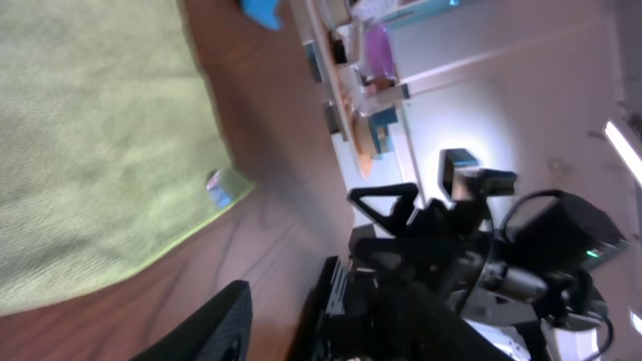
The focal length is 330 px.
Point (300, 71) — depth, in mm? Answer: About 809 mm
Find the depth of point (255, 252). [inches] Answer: About 15.7 in
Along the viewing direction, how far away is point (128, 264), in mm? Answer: About 216 mm
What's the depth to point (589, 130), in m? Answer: About 2.949 m
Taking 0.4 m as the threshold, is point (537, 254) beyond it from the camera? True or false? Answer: False
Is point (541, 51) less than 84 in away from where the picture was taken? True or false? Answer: False
